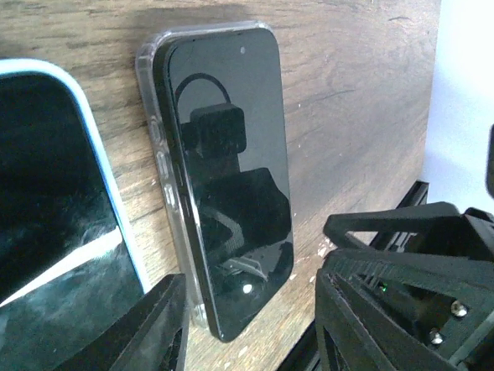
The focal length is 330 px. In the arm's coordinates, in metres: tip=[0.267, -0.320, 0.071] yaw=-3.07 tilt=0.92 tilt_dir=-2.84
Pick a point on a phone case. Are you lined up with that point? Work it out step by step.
Phone case: pixel (147, 51)
Where the gripper would land if it went straight down: (130, 236)
Error right in the picture: about 0.012 m
Error up in the picture: about 0.071 m
Picture right, in the arm's axes = (cos(yaw), sin(yaw)) = (cos(-3.07), sin(-3.07)) = (-0.997, -0.072)
Picture up, in the arm's axes = (-sin(yaw), cos(yaw)) = (0.072, -0.997)
Move = error right * picture right + error up * picture up = 0.012 * (-0.997, -0.072) + 0.071 * (0.072, -0.997) = (-0.007, -0.072) m
Goal = tip + move = (0.267, -0.320) + (-0.007, -0.072) = (0.260, -0.392) m
Length of the move = sqrt((-0.007)^2 + (-0.072)^2) = 0.072 m
Lined up (within 0.02 m)? 0.072 >= 0.02, so no
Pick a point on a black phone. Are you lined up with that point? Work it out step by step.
Black phone: pixel (210, 80)
Where the gripper would land if it went straight down: (130, 236)
Error right in the picture: about 0.030 m
Error up in the picture: about 0.060 m
Picture right, in the arm's axes = (cos(yaw), sin(yaw)) = (cos(-3.07), sin(-3.07)) = (-0.997, -0.072)
Picture up, in the arm's axes = (-sin(yaw), cos(yaw)) = (0.072, -0.997)
Move = error right * picture right + error up * picture up = 0.030 * (-0.997, -0.072) + 0.060 * (0.072, -0.997) = (-0.026, -0.062) m
Goal = tip + move = (0.267, -0.320) + (-0.026, -0.062) = (0.241, -0.382) m
Length of the move = sqrt((-0.026)^2 + (-0.062)^2) = 0.067 m
Lined up (within 0.02 m)? 0.067 >= 0.02, so no
